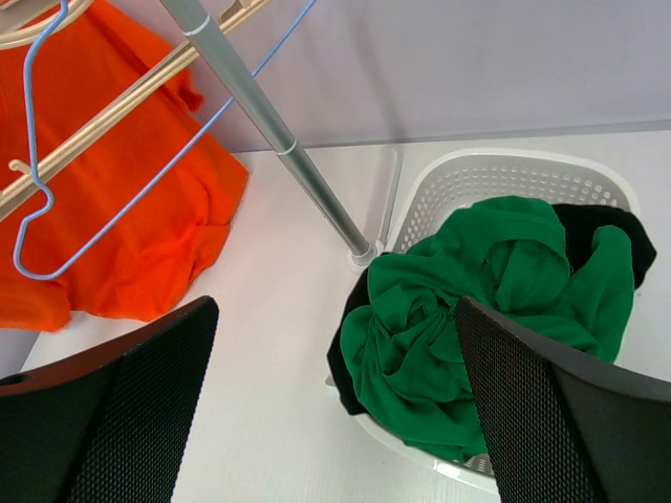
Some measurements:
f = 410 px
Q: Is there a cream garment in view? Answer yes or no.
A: No.
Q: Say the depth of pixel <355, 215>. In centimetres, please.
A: Roughly 62.3cm.
